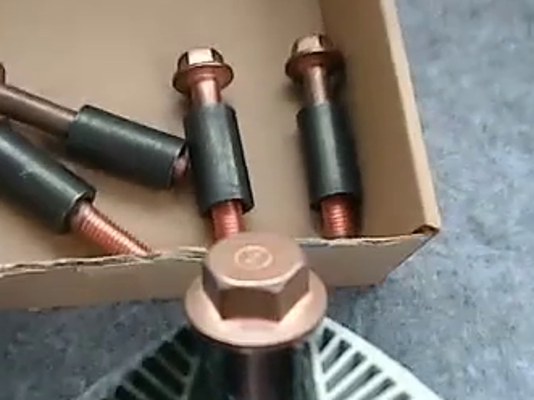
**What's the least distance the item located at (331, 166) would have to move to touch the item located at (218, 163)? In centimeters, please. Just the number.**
2.0

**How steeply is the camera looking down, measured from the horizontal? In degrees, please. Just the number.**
64

